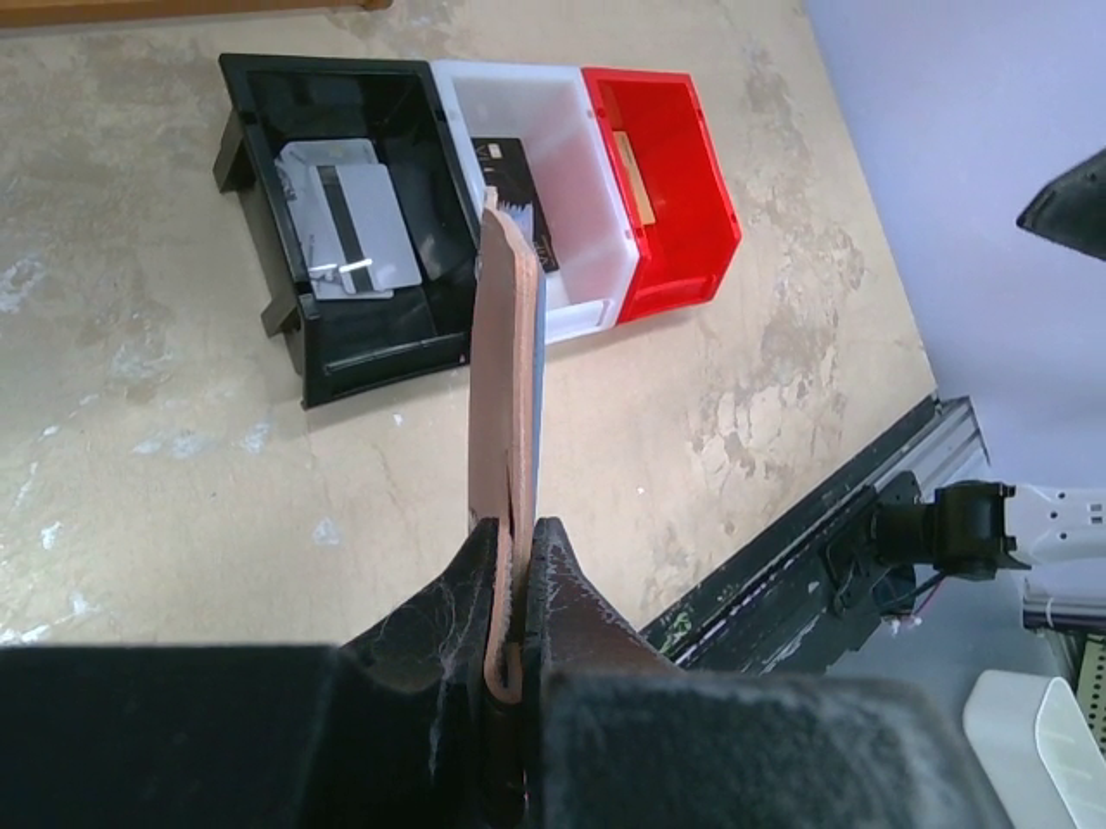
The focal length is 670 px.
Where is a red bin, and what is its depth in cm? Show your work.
Location: (692, 199)
Endpoints: (650, 71), (684, 307)
Apparent span = √((684 − 650)² + (307 − 71)²) = 238 px
True span ≈ 18.6 cm
Distance = focal length × true span ÷ apparent span = 670 × 18.6 ÷ 238 = 52.4 cm
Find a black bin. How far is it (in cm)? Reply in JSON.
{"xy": [260, 163], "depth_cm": 33.5}
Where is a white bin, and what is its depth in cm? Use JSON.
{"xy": [578, 156], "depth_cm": 48.4}
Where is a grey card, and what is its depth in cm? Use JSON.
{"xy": [353, 234], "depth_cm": 43.2}
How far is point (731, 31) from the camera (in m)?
0.721
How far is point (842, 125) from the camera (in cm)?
82.7
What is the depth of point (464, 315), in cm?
43.1
